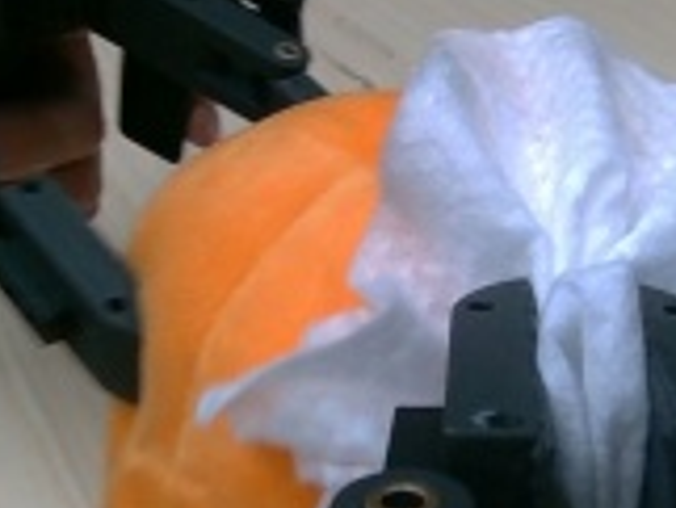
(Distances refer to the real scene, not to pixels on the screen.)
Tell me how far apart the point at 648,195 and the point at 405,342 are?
3.4 cm

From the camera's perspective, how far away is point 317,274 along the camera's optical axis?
0.116m

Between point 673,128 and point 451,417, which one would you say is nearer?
point 451,417

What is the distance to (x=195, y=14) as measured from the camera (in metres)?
0.199

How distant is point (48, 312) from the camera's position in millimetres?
158

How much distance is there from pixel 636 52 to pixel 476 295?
0.363 metres

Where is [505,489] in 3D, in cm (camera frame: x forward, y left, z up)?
(7.1, -1.3, -1.9)

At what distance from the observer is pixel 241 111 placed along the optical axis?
0.676 ft

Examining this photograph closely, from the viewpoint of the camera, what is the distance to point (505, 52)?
119 mm

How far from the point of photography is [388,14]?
489 millimetres

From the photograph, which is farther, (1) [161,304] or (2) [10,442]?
(2) [10,442]

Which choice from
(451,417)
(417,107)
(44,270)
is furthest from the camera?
(44,270)

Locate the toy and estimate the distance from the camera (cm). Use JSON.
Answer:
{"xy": [220, 354], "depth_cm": 11.6}

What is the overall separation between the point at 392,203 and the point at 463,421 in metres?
0.042

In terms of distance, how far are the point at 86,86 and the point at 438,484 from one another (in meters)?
0.186

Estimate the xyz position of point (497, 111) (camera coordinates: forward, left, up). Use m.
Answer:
(0.112, -0.020, 0.018)

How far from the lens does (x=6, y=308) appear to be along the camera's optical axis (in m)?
0.347

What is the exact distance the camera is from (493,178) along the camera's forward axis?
3.94 inches

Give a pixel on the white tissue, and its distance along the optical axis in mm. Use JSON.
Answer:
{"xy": [598, 182], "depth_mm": 101}
